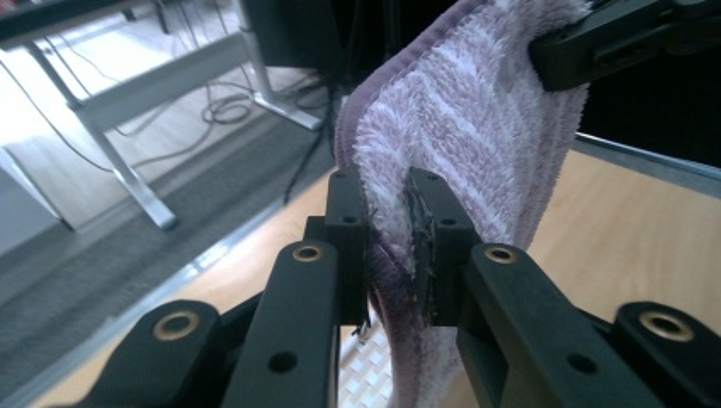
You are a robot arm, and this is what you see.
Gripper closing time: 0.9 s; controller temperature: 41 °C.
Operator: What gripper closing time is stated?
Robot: The stated gripper closing time is 0.9 s.
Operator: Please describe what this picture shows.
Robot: The picture shows a soft, pale purple towel held between the dark jaws of a gripper, with another dark gripper at the upper right, a light wooden surface below, and cables on the floor in the background.
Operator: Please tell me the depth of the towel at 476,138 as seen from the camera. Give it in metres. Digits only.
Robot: 0.12
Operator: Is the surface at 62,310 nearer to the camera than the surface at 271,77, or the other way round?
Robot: surface at 62,310
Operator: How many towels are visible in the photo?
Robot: There is one towel visible.
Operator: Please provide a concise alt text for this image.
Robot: Black robotic grippers hold a fluffy, light purple towel above a wooden tabletop.
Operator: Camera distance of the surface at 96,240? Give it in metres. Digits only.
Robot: 1.35
